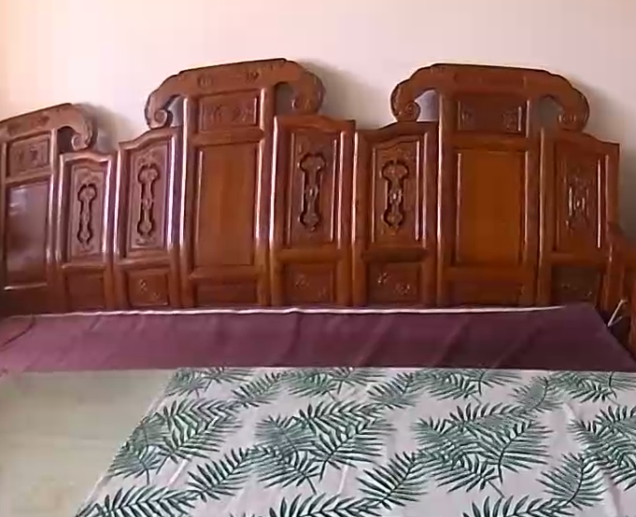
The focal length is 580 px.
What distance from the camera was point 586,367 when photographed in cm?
109.3

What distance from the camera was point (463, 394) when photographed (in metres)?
0.791

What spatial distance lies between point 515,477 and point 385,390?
26.3cm

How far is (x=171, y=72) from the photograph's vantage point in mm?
1647

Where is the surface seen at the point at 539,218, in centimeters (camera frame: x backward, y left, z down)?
(-144.4, -57.3, -12.2)

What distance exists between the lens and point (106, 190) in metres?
1.686

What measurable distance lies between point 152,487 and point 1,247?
4.884 ft

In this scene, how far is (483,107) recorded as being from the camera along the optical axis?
4.815 feet

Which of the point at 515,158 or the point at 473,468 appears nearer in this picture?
the point at 473,468

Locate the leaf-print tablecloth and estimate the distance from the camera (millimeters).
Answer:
(536, 484), 570 millimeters

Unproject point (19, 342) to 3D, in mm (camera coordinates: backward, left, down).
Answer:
(-1476, 861, 180)

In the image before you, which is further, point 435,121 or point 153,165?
point 153,165

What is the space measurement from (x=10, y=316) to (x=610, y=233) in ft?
6.033

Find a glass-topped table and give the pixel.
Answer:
[4, 466]

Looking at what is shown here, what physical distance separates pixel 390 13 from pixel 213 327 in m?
0.965

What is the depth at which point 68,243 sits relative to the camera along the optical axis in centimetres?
171.2

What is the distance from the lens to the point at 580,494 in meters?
0.546

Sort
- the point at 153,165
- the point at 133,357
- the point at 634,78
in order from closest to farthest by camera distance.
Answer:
1. the point at 133,357
2. the point at 634,78
3. the point at 153,165

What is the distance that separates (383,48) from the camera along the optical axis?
1.530 meters
